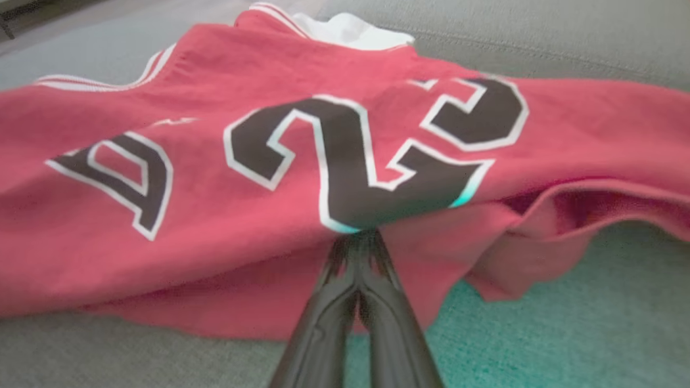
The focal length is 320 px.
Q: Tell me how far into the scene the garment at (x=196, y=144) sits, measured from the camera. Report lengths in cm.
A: 10.8 centimetres
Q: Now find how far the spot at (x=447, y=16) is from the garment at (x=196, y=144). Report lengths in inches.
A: 16.4 inches
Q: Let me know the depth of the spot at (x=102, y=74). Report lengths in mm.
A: 273 millimetres
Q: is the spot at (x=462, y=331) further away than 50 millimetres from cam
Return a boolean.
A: true
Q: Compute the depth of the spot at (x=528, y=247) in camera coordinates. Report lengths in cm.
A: 9.6 centimetres
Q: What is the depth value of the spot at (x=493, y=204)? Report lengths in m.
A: 0.091 metres
